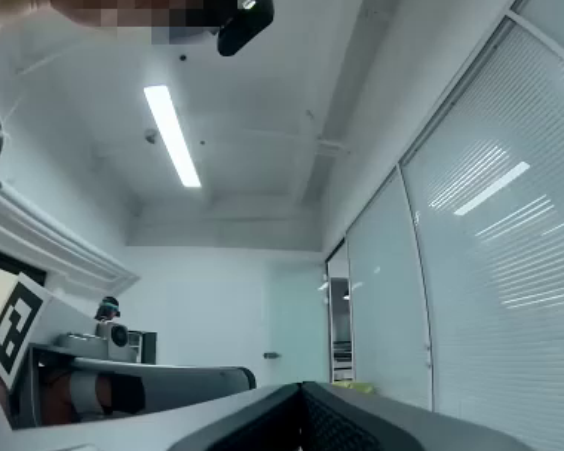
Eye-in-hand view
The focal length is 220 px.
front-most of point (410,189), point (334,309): Point (410,189)
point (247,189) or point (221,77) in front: Point (221,77)
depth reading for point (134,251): 3.59 metres
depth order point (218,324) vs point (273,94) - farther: Point (218,324)
